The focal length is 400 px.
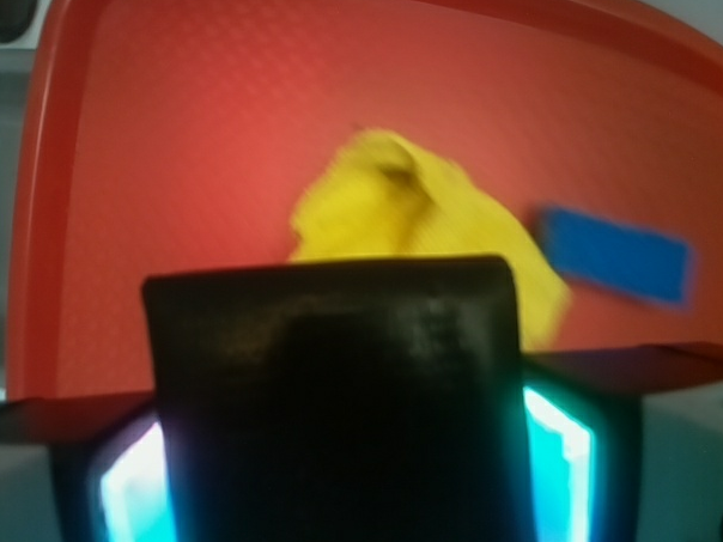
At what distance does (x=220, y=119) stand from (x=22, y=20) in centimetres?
11.3

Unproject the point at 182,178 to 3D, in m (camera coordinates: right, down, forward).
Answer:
(-0.078, -0.041, 0.169)

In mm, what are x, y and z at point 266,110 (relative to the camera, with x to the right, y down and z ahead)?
(-40, -68, 166)

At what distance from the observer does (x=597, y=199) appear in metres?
0.172

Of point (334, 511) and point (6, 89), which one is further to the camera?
point (6, 89)

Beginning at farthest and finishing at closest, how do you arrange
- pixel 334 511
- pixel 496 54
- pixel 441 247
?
pixel 496 54, pixel 441 247, pixel 334 511

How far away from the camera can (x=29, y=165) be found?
15.2 cm

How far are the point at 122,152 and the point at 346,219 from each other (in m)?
0.105

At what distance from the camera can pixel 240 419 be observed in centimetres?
6.1

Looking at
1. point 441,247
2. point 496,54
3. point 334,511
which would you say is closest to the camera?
point 334,511

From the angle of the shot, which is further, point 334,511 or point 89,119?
point 89,119

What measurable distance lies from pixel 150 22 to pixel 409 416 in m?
0.191

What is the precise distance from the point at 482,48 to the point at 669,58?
82 mm

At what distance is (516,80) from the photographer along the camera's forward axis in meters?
0.165

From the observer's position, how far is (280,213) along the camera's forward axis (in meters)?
0.171

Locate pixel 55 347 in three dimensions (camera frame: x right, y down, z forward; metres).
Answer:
(-0.148, 0.037, 0.177)

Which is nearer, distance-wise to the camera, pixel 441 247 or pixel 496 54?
pixel 441 247

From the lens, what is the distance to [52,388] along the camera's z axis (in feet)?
0.586

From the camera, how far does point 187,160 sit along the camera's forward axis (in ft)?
0.551

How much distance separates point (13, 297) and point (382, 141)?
0.173 metres

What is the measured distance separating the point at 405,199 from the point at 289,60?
0.257ft

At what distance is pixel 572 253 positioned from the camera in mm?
157

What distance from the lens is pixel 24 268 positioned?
0.516 feet
